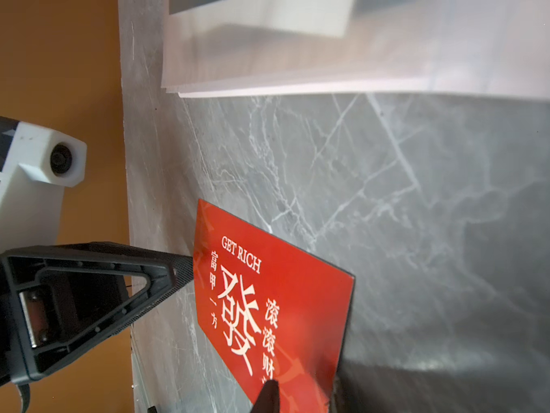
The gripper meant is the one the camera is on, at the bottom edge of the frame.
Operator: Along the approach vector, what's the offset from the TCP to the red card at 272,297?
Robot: 39 millimetres
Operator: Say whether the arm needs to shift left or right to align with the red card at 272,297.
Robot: left
